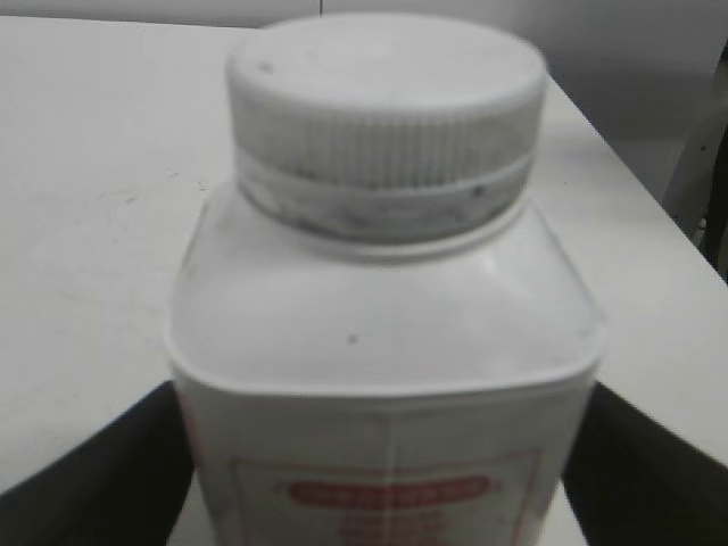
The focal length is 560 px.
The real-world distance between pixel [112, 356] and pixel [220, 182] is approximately 12.6 centimetres.
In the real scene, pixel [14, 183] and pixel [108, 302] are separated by 11.7 centimetres, point to point.
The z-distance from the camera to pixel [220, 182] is 29.5 centimetres.
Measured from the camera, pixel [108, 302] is 21.6 centimetres away.
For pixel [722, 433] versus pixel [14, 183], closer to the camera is pixel [722, 433].
